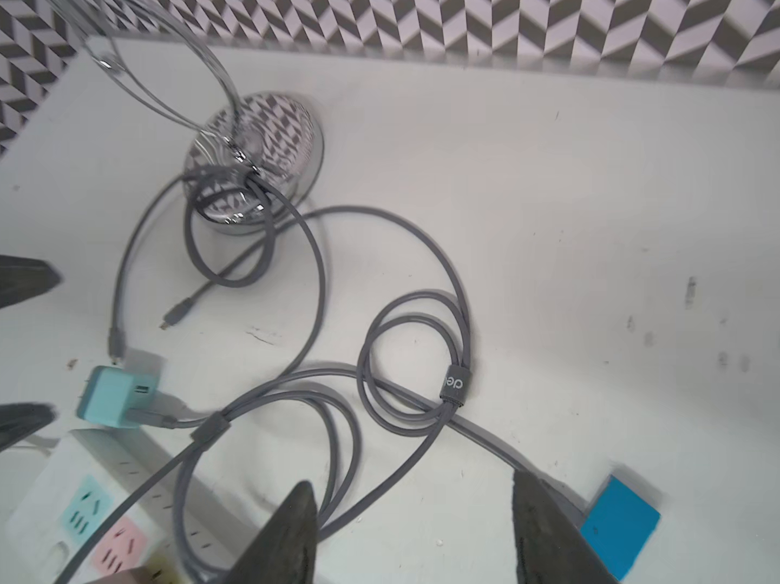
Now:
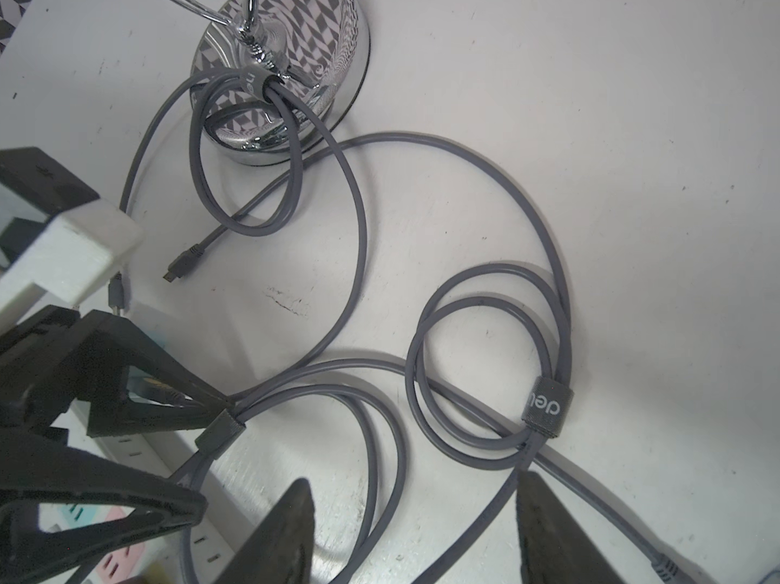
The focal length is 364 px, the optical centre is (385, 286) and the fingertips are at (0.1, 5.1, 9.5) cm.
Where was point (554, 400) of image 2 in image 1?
[459, 379]
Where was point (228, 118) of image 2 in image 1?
[213, 201]
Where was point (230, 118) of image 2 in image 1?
[214, 201]
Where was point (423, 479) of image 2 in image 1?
[370, 449]
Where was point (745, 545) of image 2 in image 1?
[589, 462]
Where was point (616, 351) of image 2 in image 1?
[500, 344]
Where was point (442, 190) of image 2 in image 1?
[378, 244]
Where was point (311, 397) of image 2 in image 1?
[283, 401]
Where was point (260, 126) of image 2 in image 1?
[235, 206]
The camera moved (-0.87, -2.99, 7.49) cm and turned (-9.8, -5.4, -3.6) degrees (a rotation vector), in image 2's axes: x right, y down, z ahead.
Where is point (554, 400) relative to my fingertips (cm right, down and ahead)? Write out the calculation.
Match in image 1: (459, 379)
Lens distortion: small
Corrected for the turn = (459, 379) rotated by (9.8, 5.4, 3.6) degrees = (489, 322)
Disparity in y = 322 − 400 = -78 px
Pixels from centre = 322 − 286 = 36 px
Depth = (focal length × move down − pixels from centre × move ahead) ÷ disparity = (364 × (-2.99) − 36 × 7.49) ÷ (-78) = (-1088.36 − 269.64) ÷ (-78) = -1358 ÷ (-78) = 17.4 cm
Right of the camera ≈ 8.0 cm
Down from the camera ≈ 5.1 cm
From the fingertips = (right, down, depth) − fingertips = (8.0, 5.1, 17.4) − (0.1, 5.1, 9.5) = (7.9, 0.0, 7.9) cm
Would the fingertips close on that exact spot? no
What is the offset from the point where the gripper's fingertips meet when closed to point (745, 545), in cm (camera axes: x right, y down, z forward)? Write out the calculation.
Match in image 1: (589, 462)
Lens distortion: small
Corrected for the turn = (589, 462) rotated by (9.8, 5.4, 3.6) degrees = (611, 411)
Disparity in x = 611 − 745 = -134 px
Pixels from centre = 611 − 385 = 226 px
Depth = (focal length × move right − pixels from centre × move ahead) ÷ disparity = (364 × (-0.87) − 226 × 7.49) ÷ (-134) = (-316.68 − 1692.74) ÷ (-134) = -2009.42 ÷ (-134) = 15.0 cm
Right of the camera ≈ 14.9 cm
Down from the camera ≈ 10.0 cm
From the fingertips = (right, down, depth) − fingertips = (14.9, 10.0, 15.0) − (0.1, 5.1, 9.5) = (14.8, 4.9, 5.5) cm
Would the fingertips close on that exact spot? no
